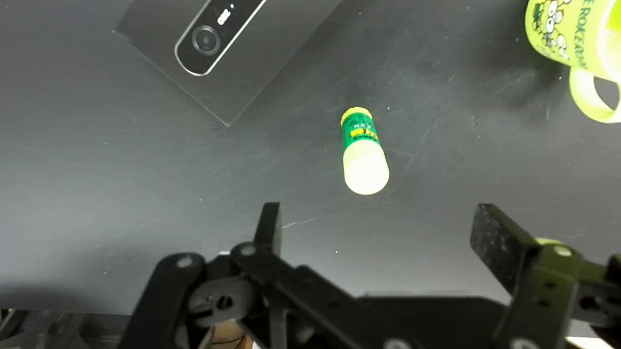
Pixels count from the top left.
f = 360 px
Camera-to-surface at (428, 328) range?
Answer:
8.5 cm
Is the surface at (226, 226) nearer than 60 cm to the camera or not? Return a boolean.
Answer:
true
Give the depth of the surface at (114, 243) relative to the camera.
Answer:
43.6 cm
